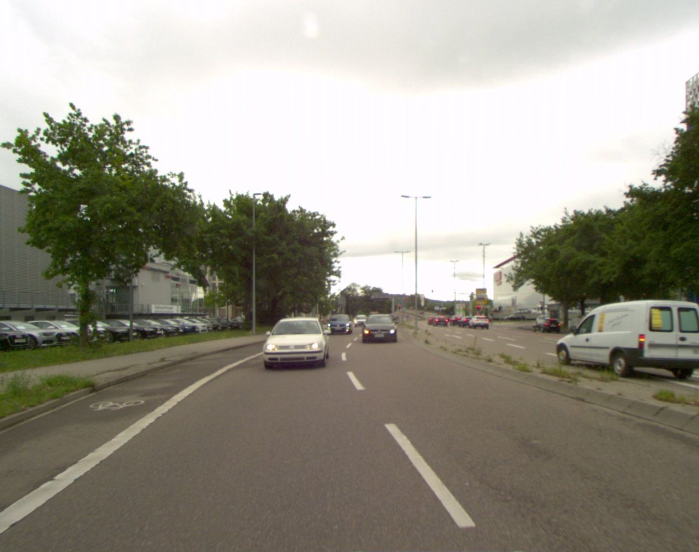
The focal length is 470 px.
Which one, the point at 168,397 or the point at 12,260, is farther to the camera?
the point at 12,260

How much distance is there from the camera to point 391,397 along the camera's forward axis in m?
8.83

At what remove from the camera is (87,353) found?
16506mm

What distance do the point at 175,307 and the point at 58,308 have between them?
22.4m

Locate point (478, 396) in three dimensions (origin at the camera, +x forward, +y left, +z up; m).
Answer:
(8.65, -2.44, -2.28)

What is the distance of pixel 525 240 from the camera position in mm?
59499

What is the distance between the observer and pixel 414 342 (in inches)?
902

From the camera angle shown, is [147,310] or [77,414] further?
[147,310]

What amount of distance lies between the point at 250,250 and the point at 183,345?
51.4 feet

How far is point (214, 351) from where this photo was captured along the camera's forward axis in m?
20.2

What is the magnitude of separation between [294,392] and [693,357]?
26.0ft

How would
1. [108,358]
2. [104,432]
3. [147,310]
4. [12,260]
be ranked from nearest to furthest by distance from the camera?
1. [104,432]
2. [108,358]
3. [12,260]
4. [147,310]

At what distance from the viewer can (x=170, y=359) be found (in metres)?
16.8

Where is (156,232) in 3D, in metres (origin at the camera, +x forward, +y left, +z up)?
(19.64, 7.82, 1.69)

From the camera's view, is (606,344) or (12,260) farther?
(12,260)

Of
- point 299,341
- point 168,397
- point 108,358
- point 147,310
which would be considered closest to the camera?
point 168,397

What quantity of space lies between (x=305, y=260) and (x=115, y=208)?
21.5 m

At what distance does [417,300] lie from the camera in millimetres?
35540

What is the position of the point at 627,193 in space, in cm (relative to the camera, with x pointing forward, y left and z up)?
(3190, -1872, 548)

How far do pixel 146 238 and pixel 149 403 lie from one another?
12.2 meters

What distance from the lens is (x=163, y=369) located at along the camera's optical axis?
14.2m

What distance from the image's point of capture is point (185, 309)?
6591 centimetres

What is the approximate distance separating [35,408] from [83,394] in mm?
1634
